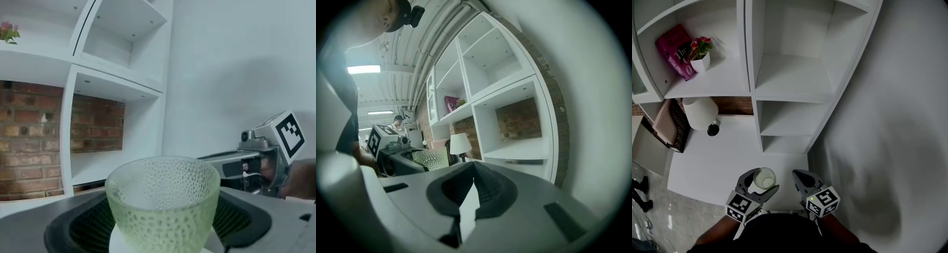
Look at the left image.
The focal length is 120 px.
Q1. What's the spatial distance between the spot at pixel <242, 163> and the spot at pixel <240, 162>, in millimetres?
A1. Approximately 5 mm.

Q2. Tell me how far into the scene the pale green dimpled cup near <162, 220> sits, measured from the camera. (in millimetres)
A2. Approximately 60 mm.

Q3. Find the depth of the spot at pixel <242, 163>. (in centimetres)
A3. Approximately 13.3 cm.

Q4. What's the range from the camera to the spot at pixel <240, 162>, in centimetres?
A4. Approximately 13.4 cm.

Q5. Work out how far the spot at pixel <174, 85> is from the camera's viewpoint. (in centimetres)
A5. Approximately 61.4 cm.

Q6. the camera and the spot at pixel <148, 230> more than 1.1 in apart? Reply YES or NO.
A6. YES.

